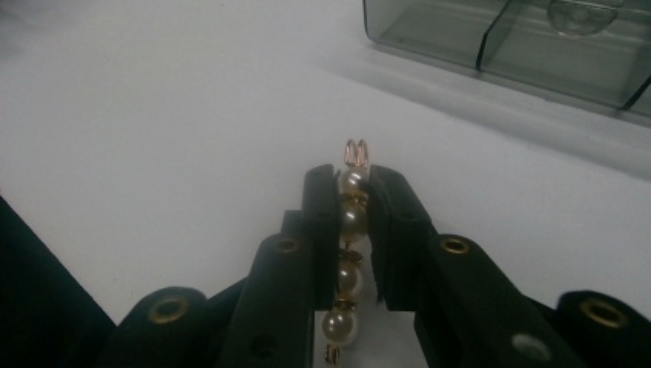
Assess if pixel x=380, y=321 is at a larger distance from the camera than pixel x=85, y=124. Reply YES or NO.

NO

How far does the camera sit from pixel x=174, y=345, in millimetres?

approximately 51 mm

I'd like to know which is nearer the camera: pixel x=324, y=49 or pixel x=395, y=100.

pixel x=395, y=100

Measure the straight-line distance from pixel x=344, y=175 to pixel x=380, y=321. [millimetres]

approximately 47 mm

Tell me the distance from the viewpoint to pixel x=367, y=54. [millimetres]

approximately 185 mm

